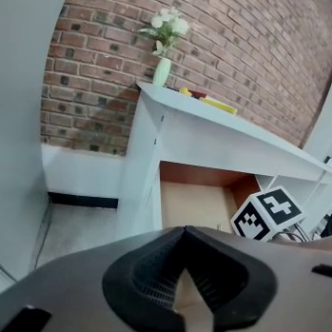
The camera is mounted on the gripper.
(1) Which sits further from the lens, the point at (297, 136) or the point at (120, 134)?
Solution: The point at (297, 136)
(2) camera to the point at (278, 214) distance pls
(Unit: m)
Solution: 0.147 m
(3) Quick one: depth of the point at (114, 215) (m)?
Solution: 0.844 m
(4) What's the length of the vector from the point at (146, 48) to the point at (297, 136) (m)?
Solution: 1.590 m
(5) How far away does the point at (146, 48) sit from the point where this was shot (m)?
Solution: 0.510 m
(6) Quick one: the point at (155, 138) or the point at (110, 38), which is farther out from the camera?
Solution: The point at (110, 38)
